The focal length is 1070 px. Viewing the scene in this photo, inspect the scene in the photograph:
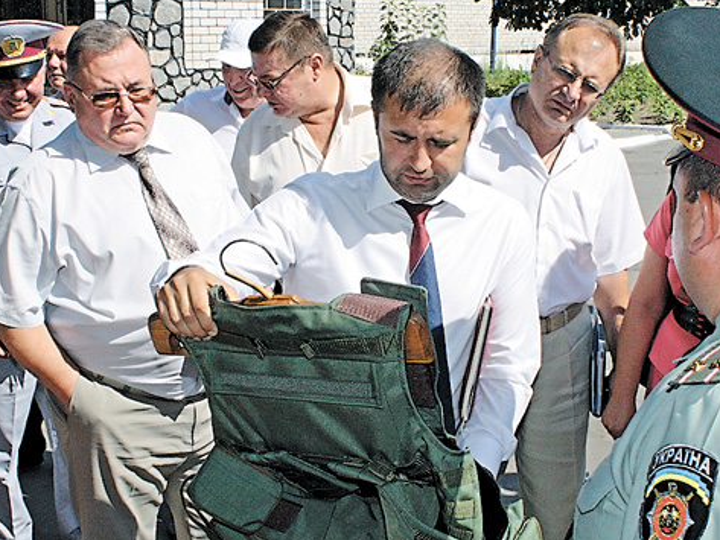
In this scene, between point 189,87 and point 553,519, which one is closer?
point 553,519

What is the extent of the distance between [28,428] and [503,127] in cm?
283

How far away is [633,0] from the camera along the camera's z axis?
23150 millimetres

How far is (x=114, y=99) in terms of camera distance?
9.82 feet

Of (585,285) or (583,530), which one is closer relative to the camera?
(583,530)

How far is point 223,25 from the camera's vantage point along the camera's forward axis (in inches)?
662

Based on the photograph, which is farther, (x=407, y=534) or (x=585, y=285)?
(x=585, y=285)

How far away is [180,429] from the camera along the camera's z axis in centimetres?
311

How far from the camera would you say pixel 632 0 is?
76.0ft

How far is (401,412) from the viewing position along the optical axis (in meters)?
1.97

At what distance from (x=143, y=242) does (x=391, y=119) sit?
2.83 ft

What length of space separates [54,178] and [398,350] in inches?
56.8

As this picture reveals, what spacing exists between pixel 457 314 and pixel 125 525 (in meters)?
1.23

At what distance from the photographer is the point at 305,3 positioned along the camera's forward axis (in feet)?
59.0

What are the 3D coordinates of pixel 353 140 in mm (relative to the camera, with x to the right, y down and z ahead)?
(-24, -505, 4152)

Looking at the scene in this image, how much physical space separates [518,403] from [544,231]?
1080 mm

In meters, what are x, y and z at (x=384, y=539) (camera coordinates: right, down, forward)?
(0.05, 0.57, 2.28)

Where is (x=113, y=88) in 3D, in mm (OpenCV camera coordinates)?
(-696, -511, 2996)

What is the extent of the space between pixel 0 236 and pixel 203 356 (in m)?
1.09

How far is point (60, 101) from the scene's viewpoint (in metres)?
4.74

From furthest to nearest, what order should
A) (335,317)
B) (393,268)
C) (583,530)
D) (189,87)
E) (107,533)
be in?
(189,87), (107,533), (393,268), (335,317), (583,530)

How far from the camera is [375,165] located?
8.88 feet

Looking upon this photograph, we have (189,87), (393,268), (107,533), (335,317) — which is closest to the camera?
(335,317)
